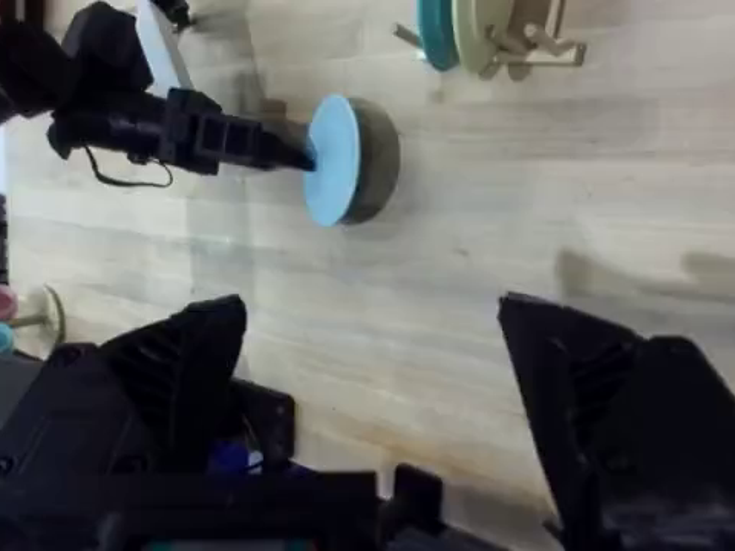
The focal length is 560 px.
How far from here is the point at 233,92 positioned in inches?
23.42

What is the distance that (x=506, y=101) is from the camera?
425 millimetres

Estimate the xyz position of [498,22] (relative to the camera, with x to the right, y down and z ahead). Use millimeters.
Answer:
(87, -168, 369)

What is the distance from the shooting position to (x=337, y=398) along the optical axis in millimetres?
551

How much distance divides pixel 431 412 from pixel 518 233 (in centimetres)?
17.4

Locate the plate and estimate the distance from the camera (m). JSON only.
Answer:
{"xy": [329, 158], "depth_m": 0.498}

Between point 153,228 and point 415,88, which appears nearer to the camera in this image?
point 415,88

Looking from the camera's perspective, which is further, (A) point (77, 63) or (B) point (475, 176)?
(A) point (77, 63)

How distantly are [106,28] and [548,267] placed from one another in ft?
1.40

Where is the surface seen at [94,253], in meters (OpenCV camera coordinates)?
(-0.383, -0.031, 0.786)

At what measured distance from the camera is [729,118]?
0.34m

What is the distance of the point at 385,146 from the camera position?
49.1 cm

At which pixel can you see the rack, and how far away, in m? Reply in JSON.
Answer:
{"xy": [503, 31], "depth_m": 0.375}

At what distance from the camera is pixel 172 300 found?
691 mm

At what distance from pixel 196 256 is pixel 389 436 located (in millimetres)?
311

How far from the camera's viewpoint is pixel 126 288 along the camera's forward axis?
0.75 meters

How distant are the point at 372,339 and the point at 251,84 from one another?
0.29 m

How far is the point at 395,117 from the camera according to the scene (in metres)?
0.48

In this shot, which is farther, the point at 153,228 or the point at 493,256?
the point at 153,228
